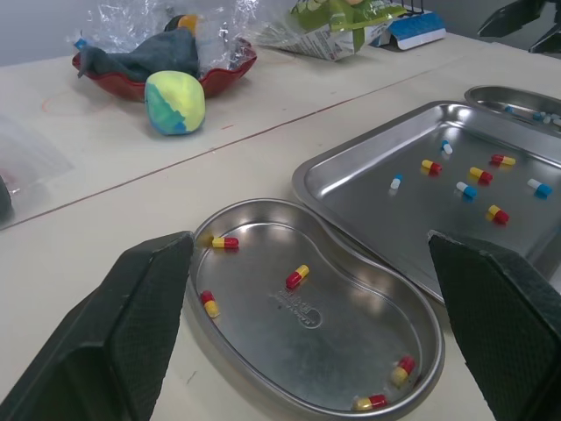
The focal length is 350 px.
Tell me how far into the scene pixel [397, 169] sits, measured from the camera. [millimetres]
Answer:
357 mm
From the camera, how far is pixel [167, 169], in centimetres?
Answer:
33.4 cm
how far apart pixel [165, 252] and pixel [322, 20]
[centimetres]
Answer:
54.7 cm
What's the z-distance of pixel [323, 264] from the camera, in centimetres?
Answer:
25.4 cm
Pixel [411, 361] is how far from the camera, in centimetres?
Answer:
19.3 cm
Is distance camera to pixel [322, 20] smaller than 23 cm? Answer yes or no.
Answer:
no
